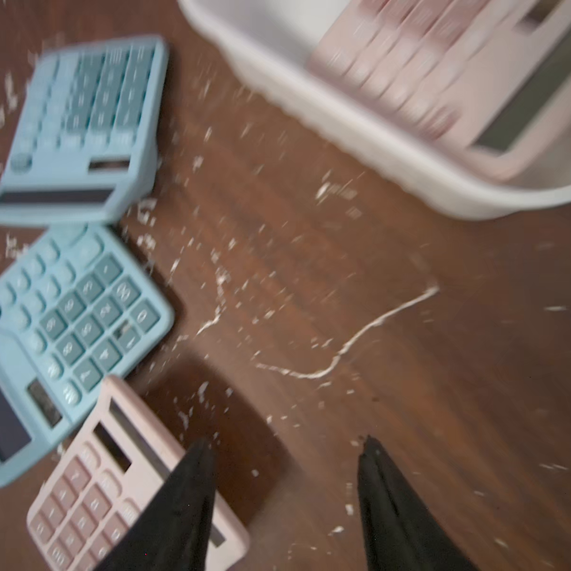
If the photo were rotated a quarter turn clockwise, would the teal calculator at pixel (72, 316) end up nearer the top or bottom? Top.
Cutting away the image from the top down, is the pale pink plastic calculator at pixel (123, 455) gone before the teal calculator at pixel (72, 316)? No.
